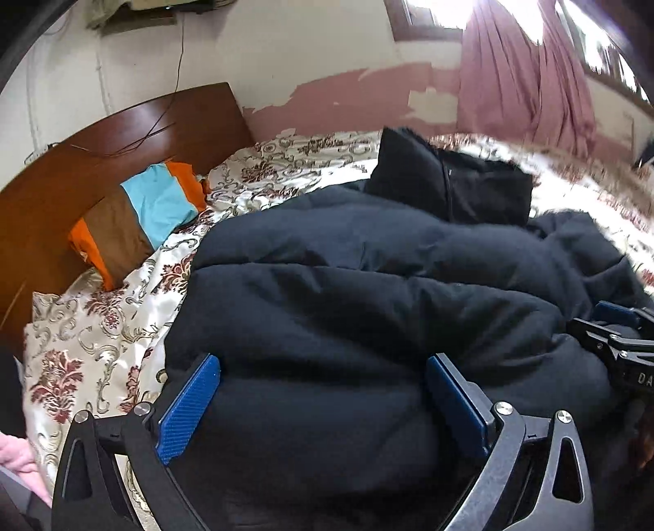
The estimated depth of the point at (362, 349) from the camera is 11.2 centimetres.
From the point at (486, 344) to the point at (514, 290) it is 3.9 centimetres.
In the real scene, the point at (250, 447) and the point at (296, 153) are separated by 95.9 centimetres, point to point.
The actual distance between the point at (196, 145) and the point at (362, 349) is close to 112.8 centimetres.
Comparing the point at (525, 227) with the point at (196, 145), the object at greater depth is the point at (196, 145).
The picture puts the point at (486, 344) at a depth of 10.1 centimetres.
